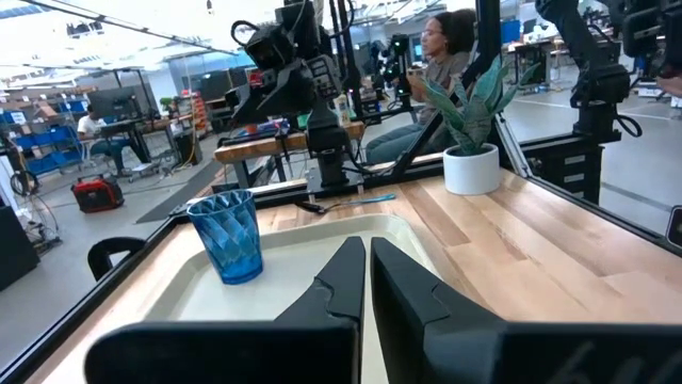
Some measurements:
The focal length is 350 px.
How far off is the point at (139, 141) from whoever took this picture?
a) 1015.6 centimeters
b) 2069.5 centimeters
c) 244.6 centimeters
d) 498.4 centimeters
d
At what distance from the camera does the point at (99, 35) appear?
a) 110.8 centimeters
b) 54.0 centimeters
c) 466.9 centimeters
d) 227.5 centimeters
c
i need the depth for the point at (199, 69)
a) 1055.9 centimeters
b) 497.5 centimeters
b
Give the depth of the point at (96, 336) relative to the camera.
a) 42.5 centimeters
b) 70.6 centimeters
a
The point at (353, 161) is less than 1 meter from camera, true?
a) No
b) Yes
b
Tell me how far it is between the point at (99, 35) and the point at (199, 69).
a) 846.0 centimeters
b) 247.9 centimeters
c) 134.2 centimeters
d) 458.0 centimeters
c
